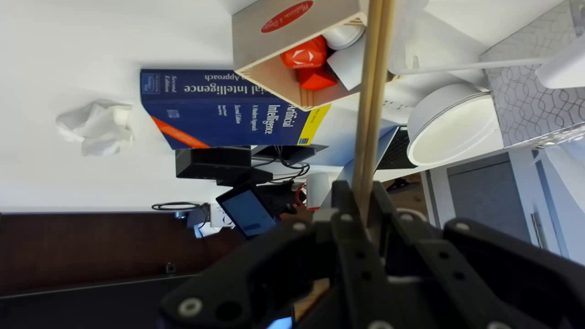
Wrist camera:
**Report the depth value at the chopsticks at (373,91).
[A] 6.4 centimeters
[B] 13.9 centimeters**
[B]

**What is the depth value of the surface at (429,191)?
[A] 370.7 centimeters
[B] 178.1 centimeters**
[A]

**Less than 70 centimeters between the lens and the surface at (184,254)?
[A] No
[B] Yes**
[A]

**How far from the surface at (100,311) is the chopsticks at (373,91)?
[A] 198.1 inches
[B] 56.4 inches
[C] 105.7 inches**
[B]

